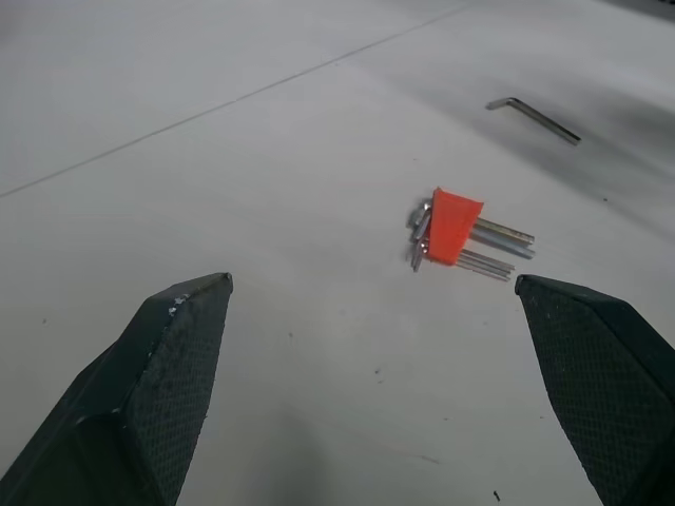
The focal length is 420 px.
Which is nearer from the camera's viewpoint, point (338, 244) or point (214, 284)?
point (214, 284)

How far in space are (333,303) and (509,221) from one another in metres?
0.12

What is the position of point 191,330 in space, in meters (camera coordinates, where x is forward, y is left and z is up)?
(0.076, 0.027, -0.014)

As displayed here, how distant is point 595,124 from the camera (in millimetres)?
324

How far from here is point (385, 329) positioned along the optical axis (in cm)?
19.0

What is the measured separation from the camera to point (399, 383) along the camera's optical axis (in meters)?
0.17

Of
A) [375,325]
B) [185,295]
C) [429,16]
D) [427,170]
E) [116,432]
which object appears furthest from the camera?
[429,16]

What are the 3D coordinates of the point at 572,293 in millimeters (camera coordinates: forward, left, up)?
(82, -47, -8)

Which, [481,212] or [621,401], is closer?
[621,401]

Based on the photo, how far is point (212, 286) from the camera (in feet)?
0.30

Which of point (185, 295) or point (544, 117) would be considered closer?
point (185, 295)

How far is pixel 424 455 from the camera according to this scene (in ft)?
0.48

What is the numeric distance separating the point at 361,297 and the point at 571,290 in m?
0.12

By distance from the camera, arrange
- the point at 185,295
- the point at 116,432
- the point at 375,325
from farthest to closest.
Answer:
1. the point at 375,325
2. the point at 185,295
3. the point at 116,432

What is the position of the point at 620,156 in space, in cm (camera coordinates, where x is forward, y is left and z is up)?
(30.0, -20.6, 7.2)

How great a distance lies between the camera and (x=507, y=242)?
229 millimetres

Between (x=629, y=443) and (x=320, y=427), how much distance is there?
4.21 inches

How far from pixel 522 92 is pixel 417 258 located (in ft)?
0.72

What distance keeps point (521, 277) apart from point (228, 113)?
24.9cm

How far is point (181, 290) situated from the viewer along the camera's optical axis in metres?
0.08

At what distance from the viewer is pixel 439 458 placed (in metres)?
0.14

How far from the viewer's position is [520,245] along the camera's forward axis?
23.0cm

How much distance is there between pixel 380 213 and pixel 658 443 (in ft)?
0.62
